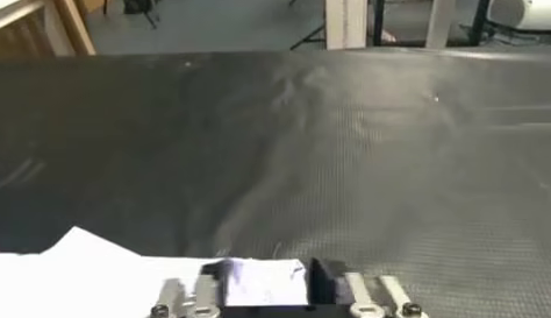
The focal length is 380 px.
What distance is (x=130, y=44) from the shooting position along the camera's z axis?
9.346 feet

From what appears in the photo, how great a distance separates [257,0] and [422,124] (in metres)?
3.331

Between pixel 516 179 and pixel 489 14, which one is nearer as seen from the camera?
pixel 516 179

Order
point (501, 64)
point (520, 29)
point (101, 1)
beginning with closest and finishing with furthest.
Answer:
1. point (501, 64)
2. point (520, 29)
3. point (101, 1)

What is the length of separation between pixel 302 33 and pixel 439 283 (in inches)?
104.03

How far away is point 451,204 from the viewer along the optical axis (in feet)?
0.857

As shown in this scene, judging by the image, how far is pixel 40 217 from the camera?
28.3 cm

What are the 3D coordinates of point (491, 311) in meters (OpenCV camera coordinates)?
(0.112, 0.079, 0.201)

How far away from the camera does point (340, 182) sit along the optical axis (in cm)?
28.7

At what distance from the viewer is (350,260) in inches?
9.12

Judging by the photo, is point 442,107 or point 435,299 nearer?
point 435,299

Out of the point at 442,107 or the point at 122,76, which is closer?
the point at 442,107

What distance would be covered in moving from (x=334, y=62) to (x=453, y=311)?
0.306m

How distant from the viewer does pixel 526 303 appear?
0.203 meters

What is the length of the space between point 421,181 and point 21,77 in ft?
1.675

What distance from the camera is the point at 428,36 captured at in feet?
4.305

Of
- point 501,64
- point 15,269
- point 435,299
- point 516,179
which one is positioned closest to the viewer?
point 435,299

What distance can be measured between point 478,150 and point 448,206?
0.226 feet

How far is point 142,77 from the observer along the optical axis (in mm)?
461

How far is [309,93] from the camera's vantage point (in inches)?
15.40

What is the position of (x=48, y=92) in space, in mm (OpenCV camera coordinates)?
(-278, -81, 455)

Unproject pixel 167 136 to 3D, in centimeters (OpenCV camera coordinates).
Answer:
(-10.1, -2.0, 35.6)

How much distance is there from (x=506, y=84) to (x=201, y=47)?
2513mm
